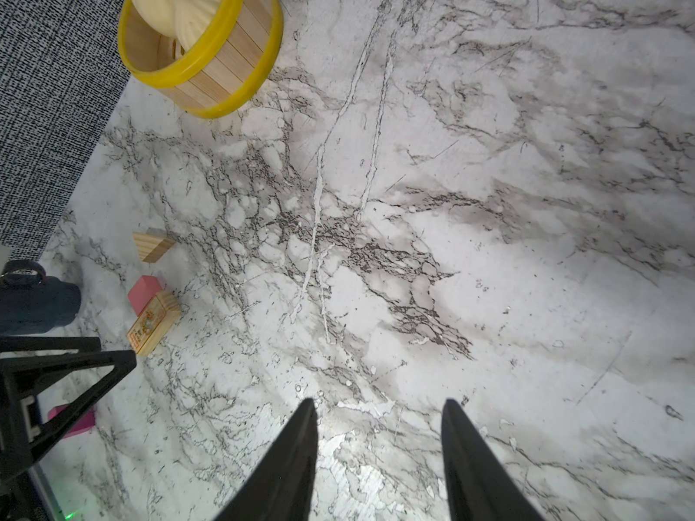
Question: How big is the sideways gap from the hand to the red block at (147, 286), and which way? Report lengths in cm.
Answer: left 24 cm

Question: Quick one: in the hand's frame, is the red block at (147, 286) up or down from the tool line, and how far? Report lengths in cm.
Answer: down 8 cm

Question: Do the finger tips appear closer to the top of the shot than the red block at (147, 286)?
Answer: no

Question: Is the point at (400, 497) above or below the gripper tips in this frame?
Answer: below

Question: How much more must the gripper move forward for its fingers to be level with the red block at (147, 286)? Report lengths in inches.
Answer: approximately 8 in

